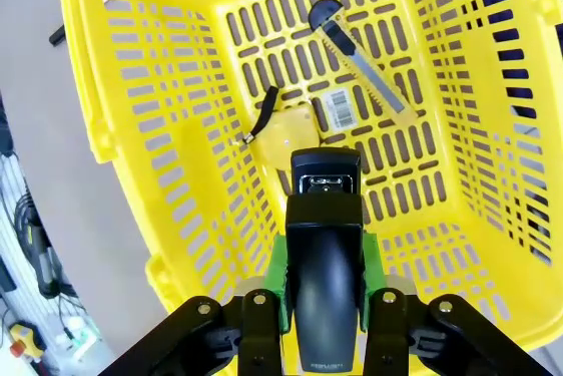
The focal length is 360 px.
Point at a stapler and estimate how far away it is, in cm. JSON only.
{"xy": [323, 267], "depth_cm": 11.7}
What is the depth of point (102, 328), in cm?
43.9
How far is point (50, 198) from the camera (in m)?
0.40
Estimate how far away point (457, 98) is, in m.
0.30
